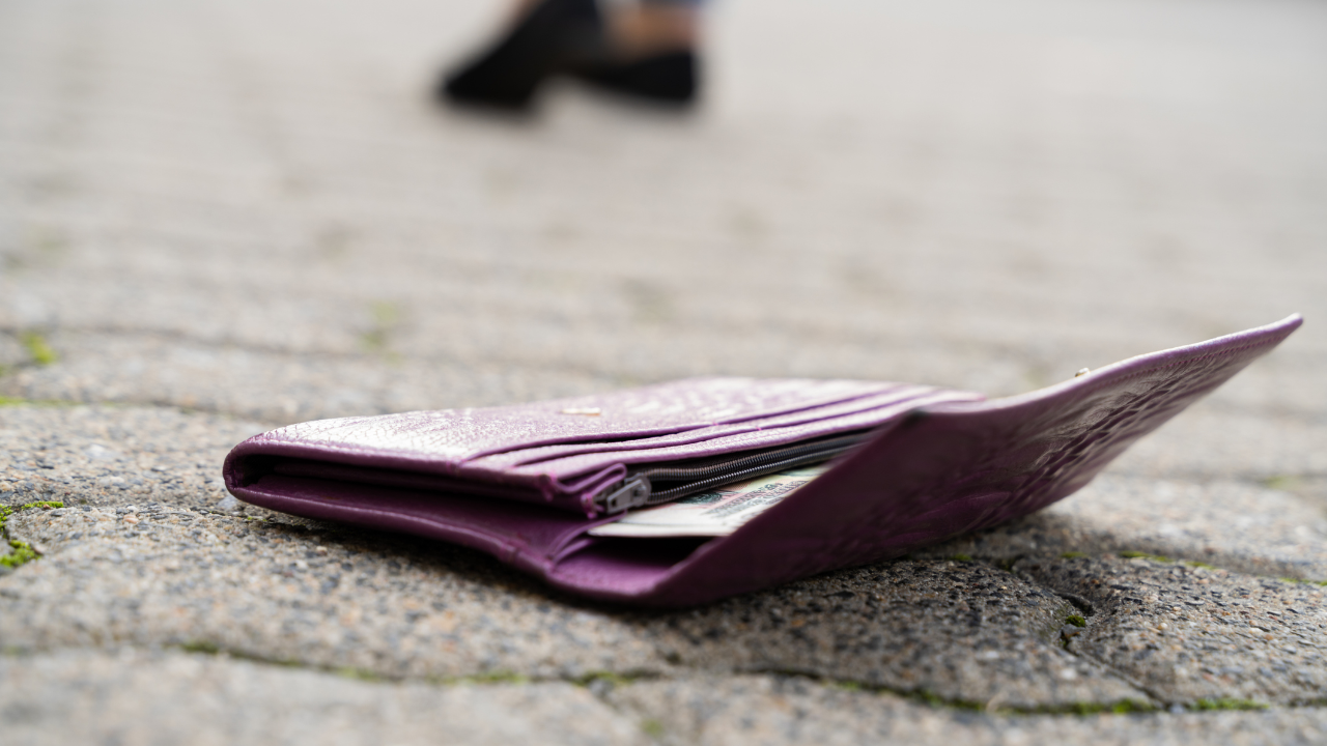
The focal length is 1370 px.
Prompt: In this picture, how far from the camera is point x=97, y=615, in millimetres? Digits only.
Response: 228

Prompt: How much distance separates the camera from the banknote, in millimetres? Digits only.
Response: 255

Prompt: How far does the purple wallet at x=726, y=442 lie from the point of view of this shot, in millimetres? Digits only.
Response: 273

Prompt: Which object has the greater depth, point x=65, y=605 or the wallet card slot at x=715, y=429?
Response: wallet card slot at x=715, y=429

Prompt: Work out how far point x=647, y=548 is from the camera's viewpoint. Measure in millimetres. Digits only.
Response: 254

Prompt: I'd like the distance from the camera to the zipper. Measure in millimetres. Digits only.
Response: 267

